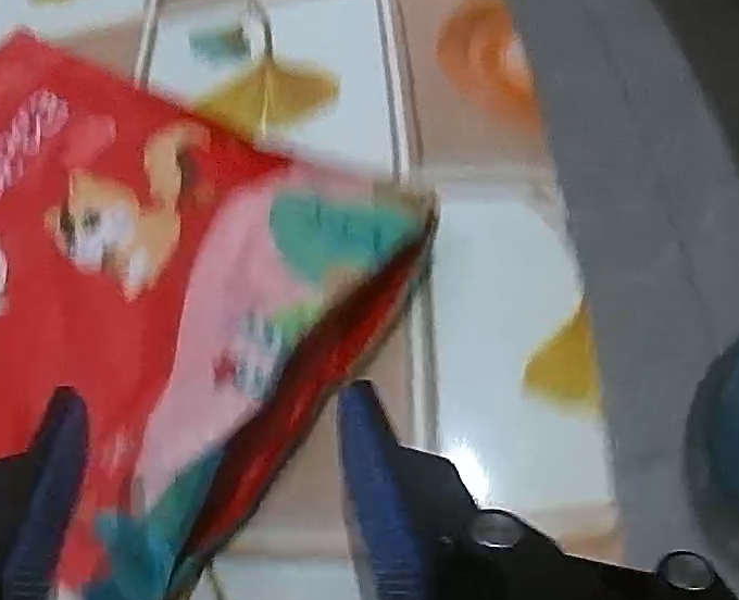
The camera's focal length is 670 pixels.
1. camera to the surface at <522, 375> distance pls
about 0.168 metres
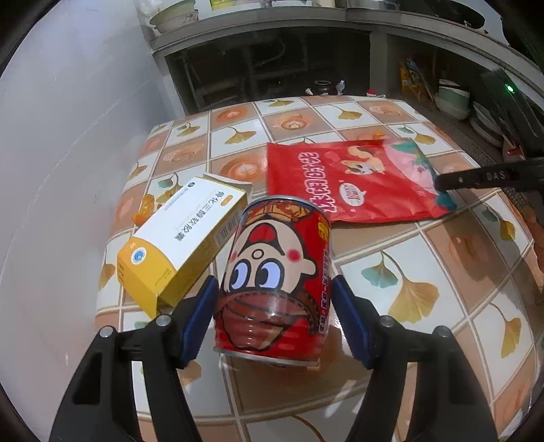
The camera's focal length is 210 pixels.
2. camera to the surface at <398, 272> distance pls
about 0.147 metres
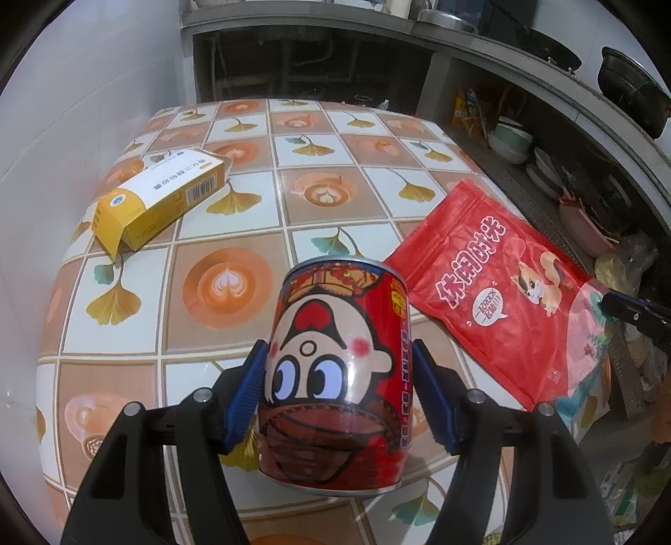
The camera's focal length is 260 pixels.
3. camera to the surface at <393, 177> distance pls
about 0.280 metres
